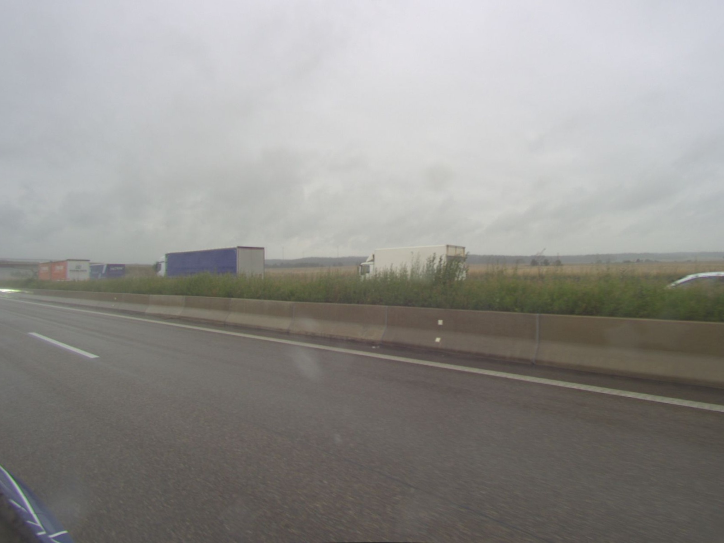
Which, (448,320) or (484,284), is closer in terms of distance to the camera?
(448,320)

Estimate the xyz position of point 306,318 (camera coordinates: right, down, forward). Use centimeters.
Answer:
(-148, 121, 1214)

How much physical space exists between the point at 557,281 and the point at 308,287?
6.91m

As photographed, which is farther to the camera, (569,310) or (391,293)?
(391,293)

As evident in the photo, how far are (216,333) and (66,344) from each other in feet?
11.5

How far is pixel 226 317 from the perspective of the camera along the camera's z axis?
15.0 metres

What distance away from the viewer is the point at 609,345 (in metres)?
6.80

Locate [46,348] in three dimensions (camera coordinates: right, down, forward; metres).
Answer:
(-7.04, 1.67, 10.38)

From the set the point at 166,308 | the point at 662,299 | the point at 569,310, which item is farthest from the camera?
the point at 166,308

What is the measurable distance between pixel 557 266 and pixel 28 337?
13.7 metres

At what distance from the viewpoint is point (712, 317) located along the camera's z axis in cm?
608

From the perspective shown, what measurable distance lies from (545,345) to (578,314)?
775mm

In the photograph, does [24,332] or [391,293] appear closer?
[391,293]

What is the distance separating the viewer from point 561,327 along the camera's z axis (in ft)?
24.1

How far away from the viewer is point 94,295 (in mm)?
25648

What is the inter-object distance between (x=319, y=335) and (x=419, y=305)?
9.73 feet

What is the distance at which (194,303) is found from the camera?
16.8 m

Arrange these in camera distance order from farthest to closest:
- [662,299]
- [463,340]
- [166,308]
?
[166,308] → [463,340] → [662,299]

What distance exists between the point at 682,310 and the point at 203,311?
14.4m

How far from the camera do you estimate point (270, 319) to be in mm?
13291

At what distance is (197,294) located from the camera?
1715 centimetres

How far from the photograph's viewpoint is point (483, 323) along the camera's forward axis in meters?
8.36

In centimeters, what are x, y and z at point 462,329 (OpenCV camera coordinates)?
(196, 109, 872)
